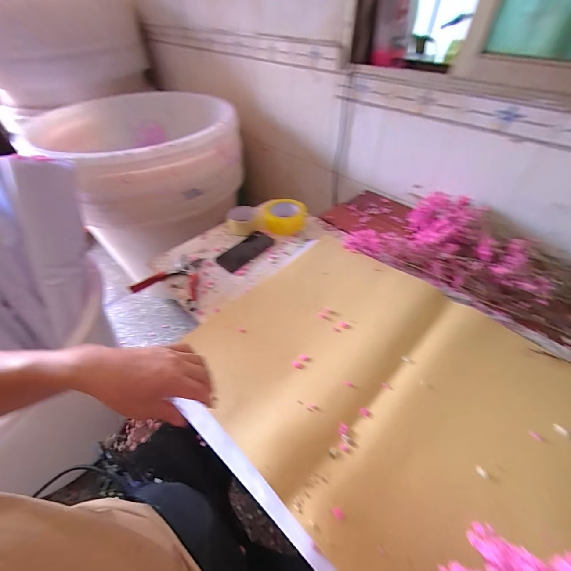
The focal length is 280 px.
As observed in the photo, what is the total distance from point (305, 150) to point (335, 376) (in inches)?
39.46

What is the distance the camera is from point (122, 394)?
0.301 m

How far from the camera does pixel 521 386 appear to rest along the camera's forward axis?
0.464 m

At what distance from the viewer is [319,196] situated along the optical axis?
1.234m

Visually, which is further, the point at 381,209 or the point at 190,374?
the point at 381,209

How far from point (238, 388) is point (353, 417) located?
0.192 meters

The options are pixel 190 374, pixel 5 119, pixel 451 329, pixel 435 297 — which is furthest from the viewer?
pixel 5 119

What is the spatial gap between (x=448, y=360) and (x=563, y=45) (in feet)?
2.492

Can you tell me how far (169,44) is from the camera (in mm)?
1558

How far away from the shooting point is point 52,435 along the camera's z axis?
56.5 centimetres

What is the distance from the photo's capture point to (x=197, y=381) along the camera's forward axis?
35.3 centimetres

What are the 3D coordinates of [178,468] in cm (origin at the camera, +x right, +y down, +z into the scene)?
(-18.5, 31.7, 48.0)

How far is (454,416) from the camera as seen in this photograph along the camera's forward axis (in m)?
0.435

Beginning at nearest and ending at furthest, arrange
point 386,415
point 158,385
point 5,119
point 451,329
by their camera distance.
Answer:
point 158,385
point 386,415
point 451,329
point 5,119

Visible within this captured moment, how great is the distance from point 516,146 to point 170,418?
928 mm

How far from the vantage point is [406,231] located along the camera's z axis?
0.816m

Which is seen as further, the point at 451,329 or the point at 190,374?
the point at 451,329

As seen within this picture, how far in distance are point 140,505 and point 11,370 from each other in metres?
0.226

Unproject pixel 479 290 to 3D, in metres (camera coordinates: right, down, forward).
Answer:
(0.432, 0.011, 0.619)

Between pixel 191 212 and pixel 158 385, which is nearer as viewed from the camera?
pixel 158 385

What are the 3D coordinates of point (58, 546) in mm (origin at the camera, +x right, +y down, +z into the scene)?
(-174, 200, 213)

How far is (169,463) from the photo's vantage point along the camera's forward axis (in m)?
0.482

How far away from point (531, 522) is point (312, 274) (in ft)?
1.662
